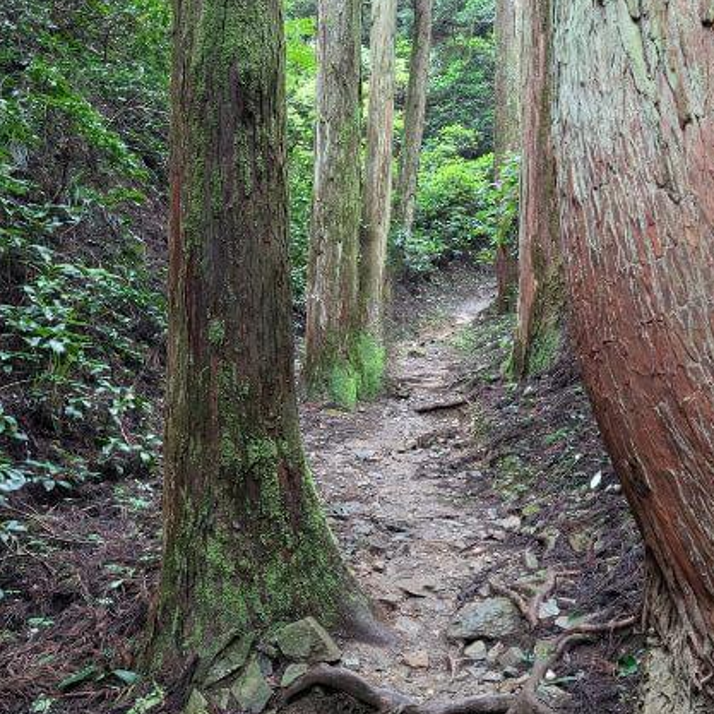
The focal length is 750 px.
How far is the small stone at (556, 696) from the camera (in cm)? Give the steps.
Edge pixels: (539, 687), (568, 705)
Physical size ≈ 13.0 cm
Size in the image = √((568 − 539)² + (705 − 687)²) = 34 px
Distance from the camera = focal length × physical size / size in the image = 750 × 13.0 / 34 = 286.8 cm
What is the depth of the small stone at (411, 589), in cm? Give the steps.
Edge pixels: (398, 581), (429, 597)
Physical size ≈ 18.8 cm
Size in the image = √((429 − 398)² + (597 − 581)²) = 35 px
Distance from the camera = focal length × physical size / size in the image = 750 × 18.8 / 35 = 402.9 cm
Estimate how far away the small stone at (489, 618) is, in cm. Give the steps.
Edge pixels: (449, 625), (521, 622)
Physical size ≈ 33.8 cm
Size in the image = √((521 − 449)² + (625 − 622)²) = 72 px
Distance from the camera = focal length × physical size / size in the image = 750 × 33.8 / 72 = 352.1 cm
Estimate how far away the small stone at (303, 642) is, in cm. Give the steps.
Edge pixels: (273, 641), (335, 641)
Physical size ≈ 25.3 cm
Size in the image = 335 − 273 = 62 px
Distance from the camera = focal length × physical size / size in the image = 750 × 25.3 / 62 = 306.0 cm
